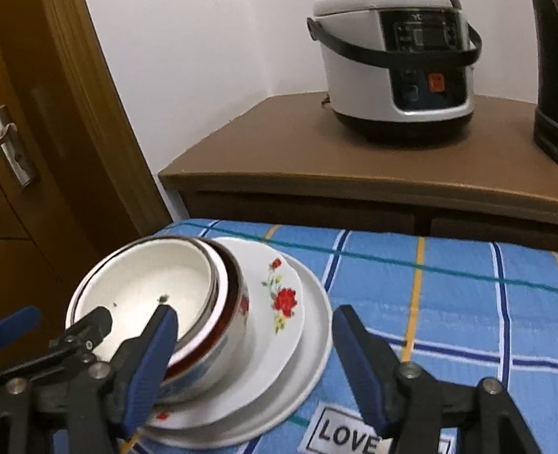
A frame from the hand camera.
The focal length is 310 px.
- estimated depth of the rice cooker at (x=393, y=59) (mm): 268
- the blue checked cloth at (x=483, y=320) z-depth (mm): 188
- the brown cabinet at (x=285, y=152) z distance from camera (mm): 397
- the large white plate at (x=312, y=340) camera distance (mm): 214
